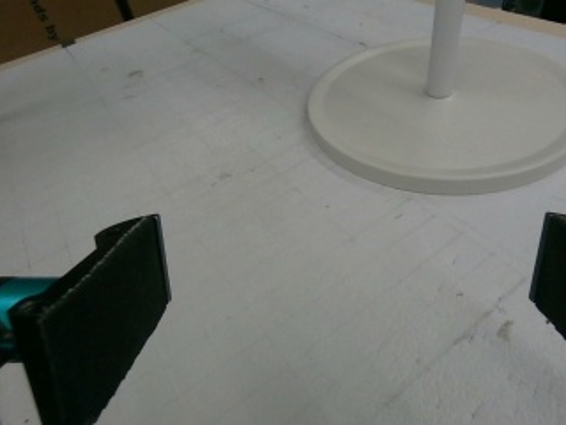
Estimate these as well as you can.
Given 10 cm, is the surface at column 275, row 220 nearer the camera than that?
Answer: no
